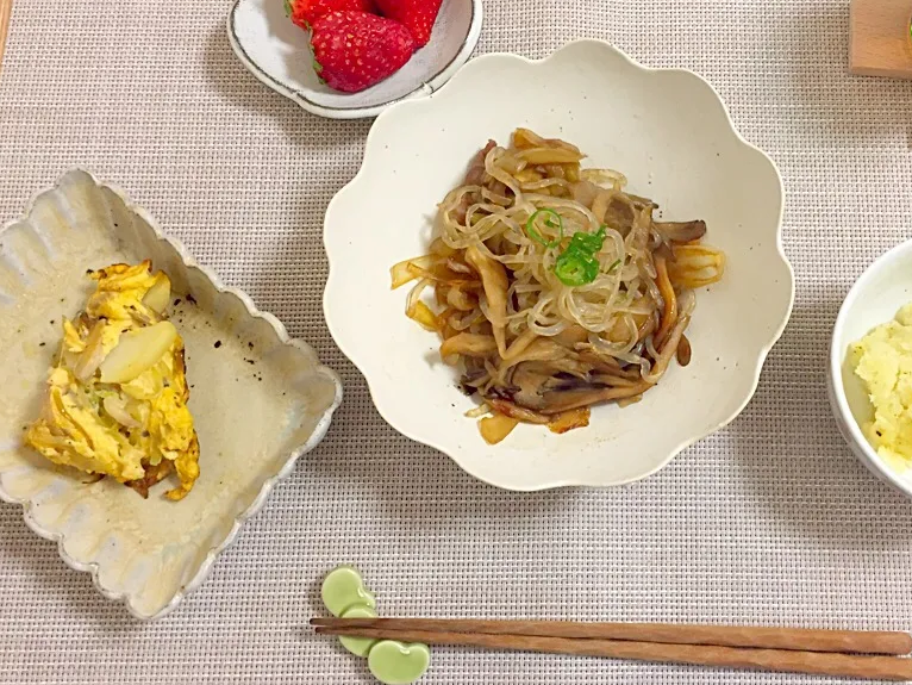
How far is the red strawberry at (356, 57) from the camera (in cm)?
39.4
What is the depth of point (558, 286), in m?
0.361
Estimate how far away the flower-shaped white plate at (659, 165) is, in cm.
36.1
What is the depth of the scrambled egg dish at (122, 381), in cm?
36.0
